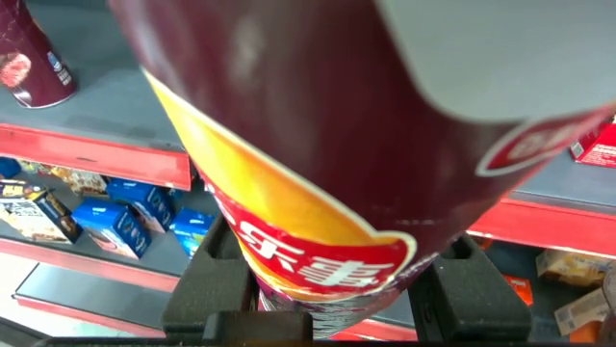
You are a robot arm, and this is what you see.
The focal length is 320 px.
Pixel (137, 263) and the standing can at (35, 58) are 47.1 cm apart.
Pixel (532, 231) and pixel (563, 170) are 6.4 cm apart.
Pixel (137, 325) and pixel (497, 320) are 115.8 cm apart.
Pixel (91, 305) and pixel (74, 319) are 10.9 cm apart.
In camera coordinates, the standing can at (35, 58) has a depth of 34.9 cm.
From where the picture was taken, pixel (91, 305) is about 101.5 cm away.
